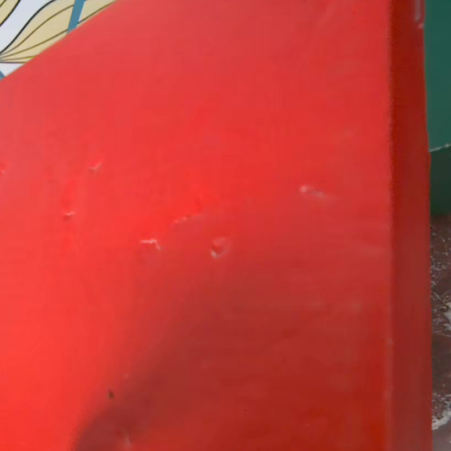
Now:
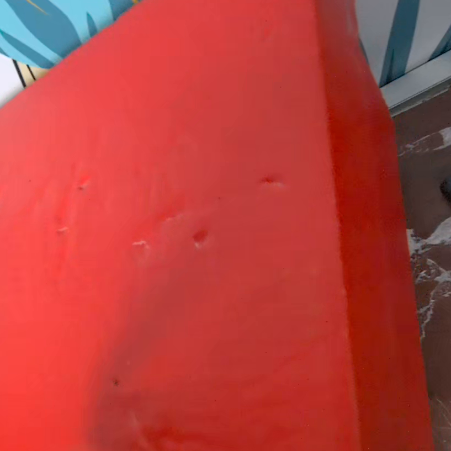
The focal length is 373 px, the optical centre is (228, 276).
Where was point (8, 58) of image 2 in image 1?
out of view
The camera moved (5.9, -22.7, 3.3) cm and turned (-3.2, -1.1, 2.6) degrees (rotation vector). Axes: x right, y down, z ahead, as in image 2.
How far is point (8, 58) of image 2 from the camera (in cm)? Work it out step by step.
In image 1: out of view, so can't triangulate
Depth by eye ≈ 25.3 cm
